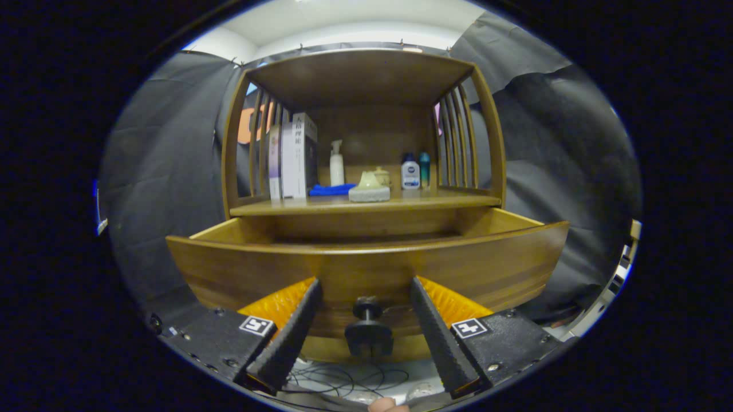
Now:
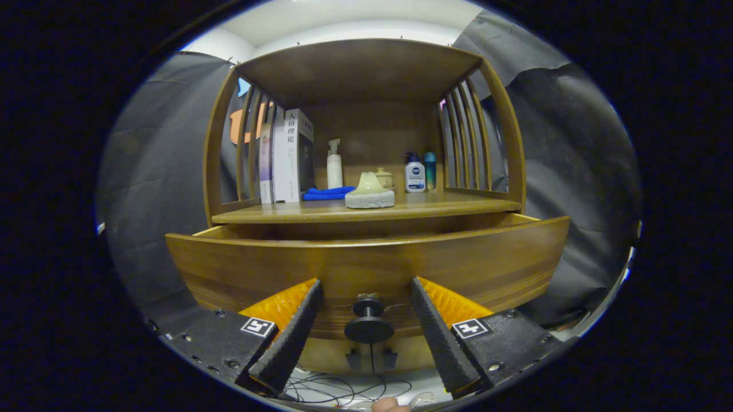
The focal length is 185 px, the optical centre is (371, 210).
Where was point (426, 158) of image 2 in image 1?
[421, 158]
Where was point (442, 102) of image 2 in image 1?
[437, 106]
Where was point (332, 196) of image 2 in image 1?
[335, 192]
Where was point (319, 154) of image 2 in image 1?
[323, 154]
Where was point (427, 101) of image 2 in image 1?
[423, 105]
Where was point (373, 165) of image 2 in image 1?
[372, 164]
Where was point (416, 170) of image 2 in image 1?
[411, 169]
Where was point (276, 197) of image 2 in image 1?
[284, 192]
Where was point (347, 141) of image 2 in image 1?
[349, 142]
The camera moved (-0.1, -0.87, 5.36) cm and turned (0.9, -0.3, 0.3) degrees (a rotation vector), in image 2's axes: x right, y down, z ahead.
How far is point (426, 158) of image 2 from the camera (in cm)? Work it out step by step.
Same point in image 1: (421, 158)
Lens distortion: too large to triangulate
Depth by eye ≈ 52.8 cm
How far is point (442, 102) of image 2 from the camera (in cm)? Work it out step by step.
Same point in image 1: (437, 106)
Lens distortion: too large to triangulate
Depth by eye ≈ 46.4 cm
